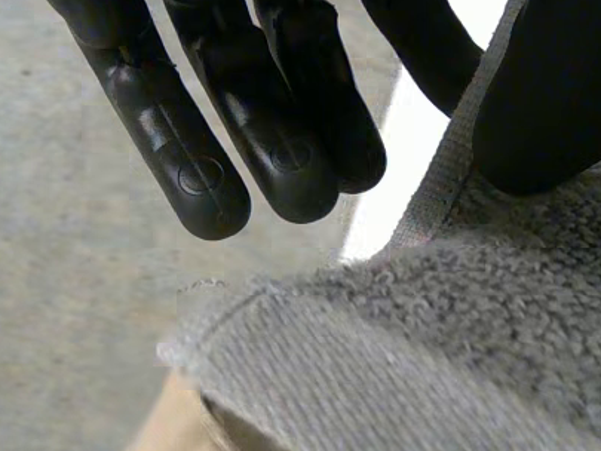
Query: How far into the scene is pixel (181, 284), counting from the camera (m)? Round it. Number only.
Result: 0.56
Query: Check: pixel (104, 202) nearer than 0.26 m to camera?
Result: no
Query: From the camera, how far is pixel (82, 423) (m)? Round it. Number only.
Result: 0.55
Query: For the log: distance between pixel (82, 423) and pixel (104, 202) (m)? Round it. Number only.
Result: 0.20
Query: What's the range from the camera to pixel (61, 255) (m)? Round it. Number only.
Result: 0.54
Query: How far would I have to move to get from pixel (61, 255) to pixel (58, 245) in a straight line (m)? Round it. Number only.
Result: 0.01
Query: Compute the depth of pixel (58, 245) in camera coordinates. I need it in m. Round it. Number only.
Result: 0.54
